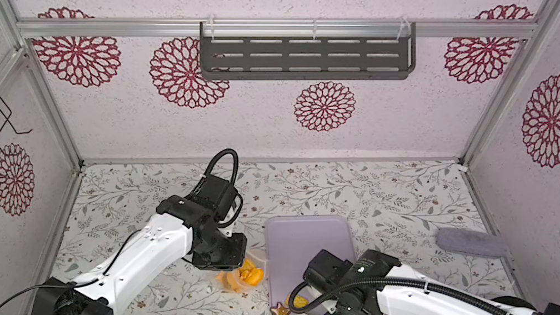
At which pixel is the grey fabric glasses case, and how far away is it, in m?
(464, 241), 1.020 m
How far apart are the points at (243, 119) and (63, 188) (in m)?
0.58
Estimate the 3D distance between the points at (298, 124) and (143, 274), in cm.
78.4
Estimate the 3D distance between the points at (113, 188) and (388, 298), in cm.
86.3
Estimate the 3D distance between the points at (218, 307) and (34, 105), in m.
0.70
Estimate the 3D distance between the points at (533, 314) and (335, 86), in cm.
78.0
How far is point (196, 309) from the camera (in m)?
0.94
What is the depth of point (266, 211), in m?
1.13
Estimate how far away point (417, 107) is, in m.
1.15
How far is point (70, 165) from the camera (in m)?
1.25
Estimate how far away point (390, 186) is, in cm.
118.9
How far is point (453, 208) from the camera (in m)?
1.13
